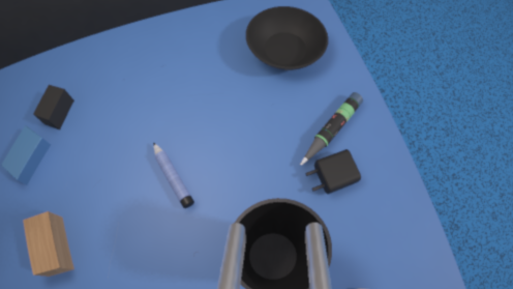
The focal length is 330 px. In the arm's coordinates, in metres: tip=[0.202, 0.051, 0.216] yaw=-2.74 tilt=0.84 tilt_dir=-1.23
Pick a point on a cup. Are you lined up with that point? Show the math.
Cup: at (278, 249)
Going straight down, the gripper lands at: (264, 256)
Gap right in the picture: about 0.016 m
Gap up in the picture: about 0.009 m
Picture right, in the arm's axes = (cos(yaw), sin(yaw)) = (cos(-2.74), sin(-2.74)) = (-0.920, -0.391)
Picture up, in the arm's axes = (-sin(yaw), cos(yaw)) = (0.391, -0.920)
Move = gap right * picture right + gap up * picture up = 0.016 * (-0.920, -0.391) + 0.009 * (0.391, -0.920) = (-0.011, -0.015) m
New position = tip + move = (0.202, 0.051) + (-0.011, -0.015) = (0.191, 0.036) m
Distance to move = sqrt((-0.011)^2 + (-0.015)^2) = 0.019 m
Lined up (within 0.02 m)? 0.019 < 0.02, so yes
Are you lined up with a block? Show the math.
Block: at (48, 244)
Going straight down, the gripper lands at: (264, 256)
Gap right in the picture: about -0.243 m
Gap up in the picture: about -0.014 m (as if seen from straight overhead; perspective puts the point's pixel above the landing spot)
Picture right, in the arm's axes = (cos(yaw), sin(yaw)) = (cos(-2.74), sin(-2.74)) = (-0.920, -0.391)
Picture up, in the arm's axes = (-sin(yaw), cos(yaw)) = (0.391, -0.920)
Move = gap right * picture right + gap up * picture up = -0.243 * (-0.920, -0.391) + (-0.014) * (0.391, -0.920) = (0.218, 0.108) m
New position = tip + move = (0.202, 0.051) + (0.218, 0.108) = (0.420, 0.159) m
Distance to move = sqrt(0.218^2 + 0.108^2) = 0.243 m
Lined up (within 0.02 m)? 0.243 >= 0.02, so no
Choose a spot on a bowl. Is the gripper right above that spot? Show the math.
Bowl: at (287, 37)
Going straight down, the gripper lands at: (264, 256)
Gap right in the picture: about 0.026 m
Gap up in the picture: about 0.295 m
Picture right, in the arm's axes = (cos(yaw), sin(yaw)) = (cos(-2.74), sin(-2.74)) = (-0.920, -0.391)
Picture up, in the arm's axes = (-sin(yaw), cos(yaw)) = (0.391, -0.920)
Move = gap right * picture right + gap up * picture up = 0.026 * (-0.920, -0.391) + 0.295 * (0.391, -0.920) = (0.091, -0.282) m
New position = tip + move = (0.202, 0.051) + (0.091, -0.282) = (0.293, -0.231) m
Distance to move = sqrt(0.091^2 + (-0.282)^2) = 0.296 m
Lined up (within 0.02 m)? 0.296 >= 0.02, so no
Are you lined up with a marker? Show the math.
Marker: at (173, 177)
Going straight down, the gripper lands at: (264, 256)
Gap right in the picture: about -0.103 m
Gap up in the picture: about 0.082 m
Picture right, in the arm's axes = (cos(yaw), sin(yaw)) = (cos(-2.74), sin(-2.74)) = (-0.920, -0.391)
Picture up, in the arm's axes = (-sin(yaw), cos(yaw)) = (0.391, -0.920)
Move = gap right * picture right + gap up * picture up = -0.103 * (-0.920, -0.391) + 0.082 * (0.391, -0.920) = (0.127, -0.035) m
New position = tip + move = (0.202, 0.051) + (0.127, -0.035) = (0.329, 0.016) m
Distance to move = sqrt(0.127^2 + (-0.035)^2) = 0.132 m
Lined up (within 0.02 m)? 0.132 >= 0.02, so no
